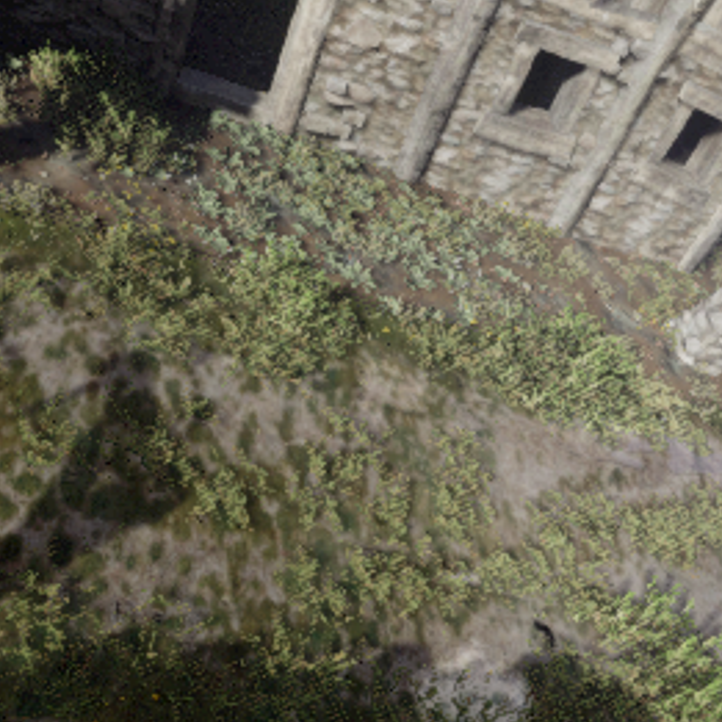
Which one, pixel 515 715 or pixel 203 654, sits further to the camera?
pixel 515 715

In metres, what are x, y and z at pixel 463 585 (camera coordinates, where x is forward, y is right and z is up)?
(7.68, 0.92, -2.03)

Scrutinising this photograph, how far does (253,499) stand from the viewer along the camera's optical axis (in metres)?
7.41

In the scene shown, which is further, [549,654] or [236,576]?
[549,654]

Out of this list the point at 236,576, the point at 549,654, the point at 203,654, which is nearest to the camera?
the point at 203,654

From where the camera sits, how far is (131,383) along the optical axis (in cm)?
760

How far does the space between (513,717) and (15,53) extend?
27.1ft

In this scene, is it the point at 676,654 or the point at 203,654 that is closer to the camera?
the point at 203,654

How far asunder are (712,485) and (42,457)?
7616mm

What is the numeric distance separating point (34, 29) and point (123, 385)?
15.0 feet

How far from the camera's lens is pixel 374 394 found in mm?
8802

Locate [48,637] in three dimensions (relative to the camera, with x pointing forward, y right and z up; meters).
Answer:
(5.89, -2.12, -1.91)

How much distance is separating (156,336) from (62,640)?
113 inches

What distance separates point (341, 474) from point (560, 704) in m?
2.77

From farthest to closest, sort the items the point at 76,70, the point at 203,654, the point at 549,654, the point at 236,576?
the point at 76,70 → the point at 549,654 → the point at 236,576 → the point at 203,654

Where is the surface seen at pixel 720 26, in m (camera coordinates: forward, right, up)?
(11.07, 4.35, 3.95)

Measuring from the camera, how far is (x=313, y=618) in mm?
6876

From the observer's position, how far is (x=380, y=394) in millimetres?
8832

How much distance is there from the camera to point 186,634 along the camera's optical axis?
251 inches

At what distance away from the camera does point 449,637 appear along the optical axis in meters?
7.34

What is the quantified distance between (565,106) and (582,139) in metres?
0.54

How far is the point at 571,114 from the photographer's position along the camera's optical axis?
1153 cm

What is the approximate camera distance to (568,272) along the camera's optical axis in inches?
479
